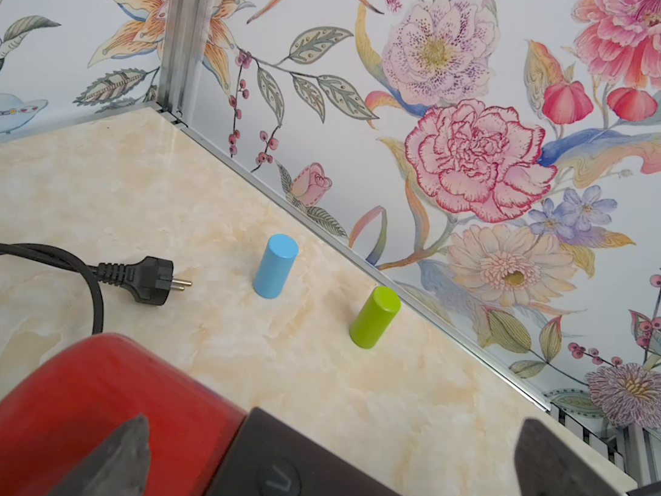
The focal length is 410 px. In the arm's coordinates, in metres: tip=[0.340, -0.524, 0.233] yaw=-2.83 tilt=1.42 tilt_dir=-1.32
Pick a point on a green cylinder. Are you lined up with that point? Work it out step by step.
Green cylinder: at (382, 304)
Going straight down, the gripper lands at: (305, 483)
Offset right in the picture ~ 0.116 m
Offset up in the picture ~ 0.216 m
Picture right, in the arm's axes = (cos(yaw), sin(yaw)) = (cos(-2.83), sin(-2.83)) = (-0.952, -0.307)
Picture up, in the arm's axes = (-sin(yaw), cos(yaw)) = (0.307, -0.952)
Move = offset right * picture right + offset up * picture up = 0.116 * (-0.952, -0.307) + 0.216 * (0.307, -0.952) = (-0.044, -0.241) m
Goal = tip + move = (0.340, -0.524) + (-0.044, -0.241) = (0.296, -0.765) m
Distance to move = sqrt((-0.044)**2 + (-0.241)**2) = 0.245 m
Lined up (within 0.02 m)? 0.245 >= 0.02, so no
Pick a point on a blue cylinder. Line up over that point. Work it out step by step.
Blue cylinder: at (281, 251)
Going straight down, the gripper lands at: (305, 483)
Offset right in the picture ~ 0.012 m (measured parallel to the ground, though from here the point appears left of the landing spot)
Offset up in the picture ~ 0.240 m
Picture right, in the arm's axes = (cos(yaw), sin(yaw)) = (cos(-2.83), sin(-2.83)) = (-0.952, -0.307)
Picture up, in the arm's axes = (-sin(yaw), cos(yaw)) = (0.307, -0.952)
Move = offset right * picture right + offset up * picture up = 0.012 * (-0.952, -0.307) + 0.240 * (0.307, -0.952) = (0.062, -0.232) m
Goal = tip + move = (0.340, -0.524) + (0.062, -0.232) = (0.402, -0.756) m
Distance to move = sqrt(0.062**2 + (-0.232)**2) = 0.240 m
Lined up before moving (within 0.02 m)? 0.240 >= 0.02, so no
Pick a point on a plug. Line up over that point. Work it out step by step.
Plug: at (147, 279)
Going straight down, the gripper lands at: (305, 483)
Offset right in the picture ~ -0.088 m
Offset up in the picture ~ 0.193 m
Picture right, in the arm's axes = (cos(yaw), sin(yaw)) = (cos(-2.83), sin(-2.83)) = (-0.952, -0.307)
Picture up, in the arm's axes = (-sin(yaw), cos(yaw)) = (0.307, -0.952)
Move = offset right * picture right + offset up * picture up = -0.088 * (-0.952, -0.307) + 0.193 * (0.307, -0.952) = (0.143, -0.157) m
Goal = tip + move = (0.340, -0.524) + (0.143, -0.157) = (0.483, -0.681) m
Distance to move = sqrt(0.143**2 + (-0.157)**2) = 0.212 m
Lined up before moving (within 0.02 m)? 0.212 >= 0.02, so no
